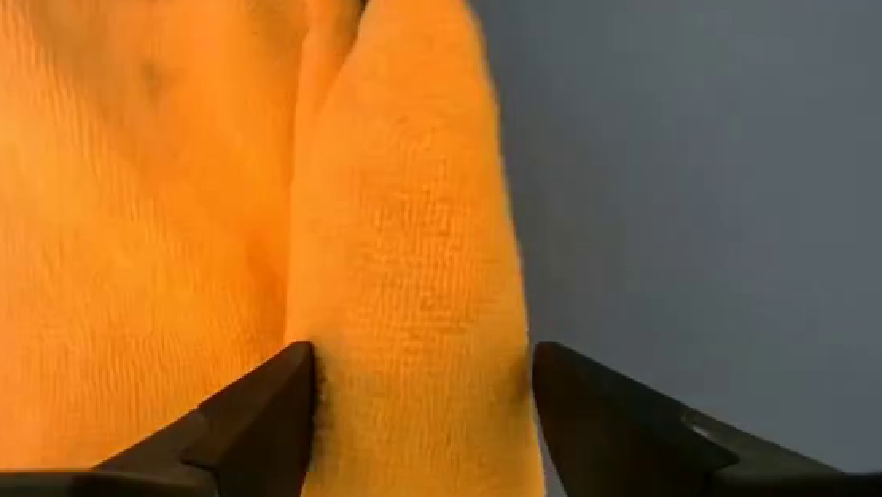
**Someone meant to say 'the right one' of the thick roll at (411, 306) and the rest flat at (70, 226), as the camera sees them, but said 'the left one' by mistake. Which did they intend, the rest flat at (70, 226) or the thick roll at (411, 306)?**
the thick roll

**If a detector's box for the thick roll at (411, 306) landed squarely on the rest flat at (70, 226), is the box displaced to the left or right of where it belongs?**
left

